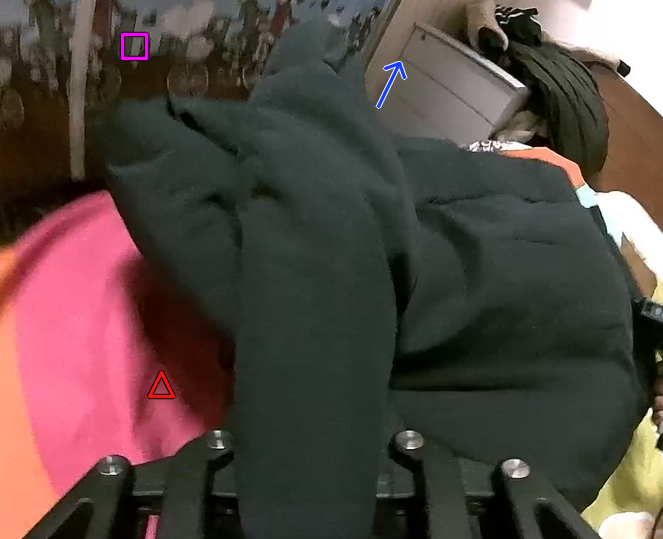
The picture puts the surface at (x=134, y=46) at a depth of 44 centimetres.
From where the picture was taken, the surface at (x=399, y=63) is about 104 centimetres away.
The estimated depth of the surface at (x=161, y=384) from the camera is 16 centimetres.
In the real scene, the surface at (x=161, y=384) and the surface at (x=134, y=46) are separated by 57 centimetres, point to point.
